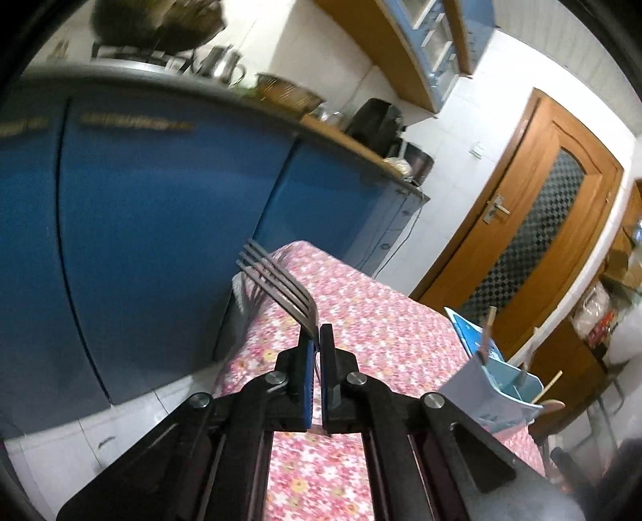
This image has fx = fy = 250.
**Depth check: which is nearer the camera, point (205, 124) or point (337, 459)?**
Point (337, 459).

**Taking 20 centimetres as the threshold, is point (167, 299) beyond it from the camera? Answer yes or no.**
Yes.

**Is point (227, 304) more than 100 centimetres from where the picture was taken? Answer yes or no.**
No.

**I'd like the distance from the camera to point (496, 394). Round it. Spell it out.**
Fifteen centimetres.

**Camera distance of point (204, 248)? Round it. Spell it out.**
Forty-one centimetres.

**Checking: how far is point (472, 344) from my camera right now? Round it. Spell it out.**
Forty-five centimetres.

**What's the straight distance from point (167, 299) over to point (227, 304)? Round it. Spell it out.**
Nineteen centimetres.

